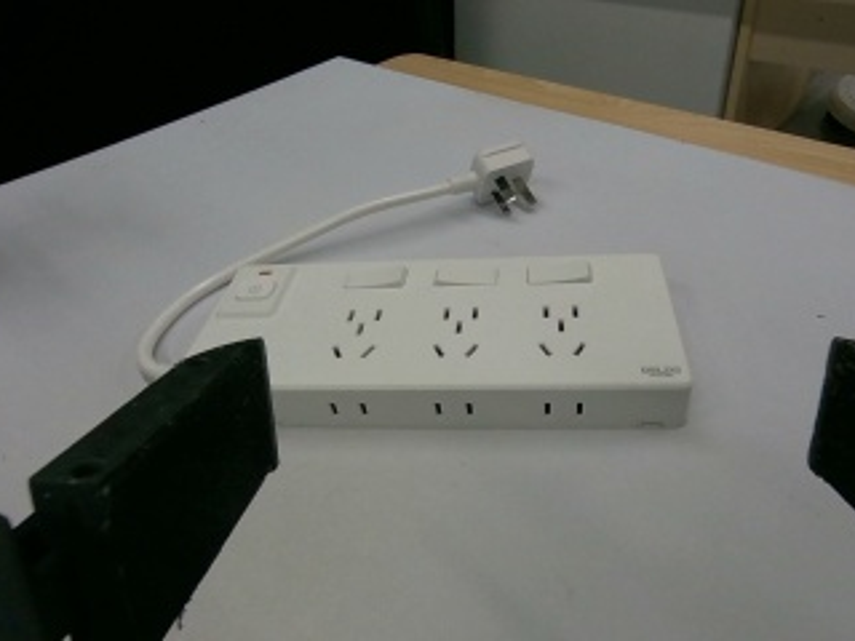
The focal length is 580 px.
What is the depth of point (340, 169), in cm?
42.8
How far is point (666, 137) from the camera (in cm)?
46.4
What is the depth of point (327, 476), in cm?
22.8
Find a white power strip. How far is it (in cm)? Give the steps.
Location: (495, 340)
Edge pixels: (196, 341), (679, 341)
Size in the image = 679 − 196 = 483 px
Actual size ≈ 20.9 cm
Distance from the camera = focal length × actual size / size in the image = 580 × 20.9 / 483 = 25.1 cm
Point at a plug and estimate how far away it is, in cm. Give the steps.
Location: (503, 164)
Edge pixels: (500, 149), (507, 213)
Size in the image = √((507 − 500)² + (213 − 149)²) = 64 px
Actual size ≈ 3.8 cm
Distance from the camera = focal length × actual size / size in the image = 580 × 3.8 / 64 = 34.4 cm
